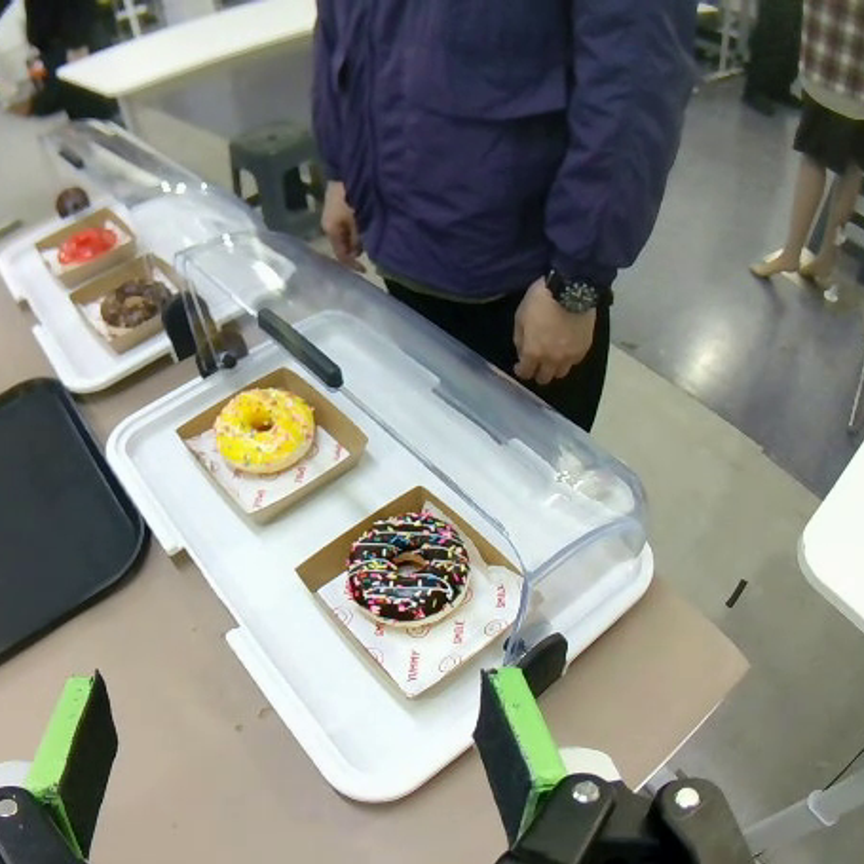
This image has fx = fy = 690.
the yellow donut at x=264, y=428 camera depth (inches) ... 25
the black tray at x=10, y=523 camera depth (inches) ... 25
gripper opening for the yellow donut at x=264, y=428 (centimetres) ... 9
